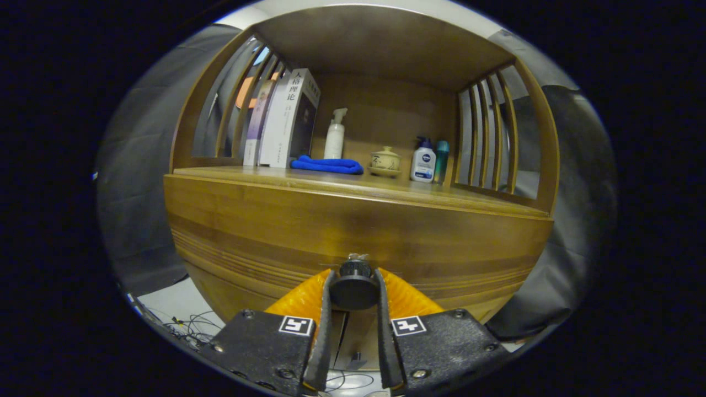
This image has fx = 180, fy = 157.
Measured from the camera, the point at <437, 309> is 7 centimeters away.
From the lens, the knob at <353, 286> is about 10 centimeters away.
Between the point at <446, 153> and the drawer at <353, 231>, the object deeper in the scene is the point at <446, 153>.
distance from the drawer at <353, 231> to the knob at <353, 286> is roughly 5 centimeters
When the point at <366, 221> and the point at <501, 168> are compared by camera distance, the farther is the point at <501, 168>.
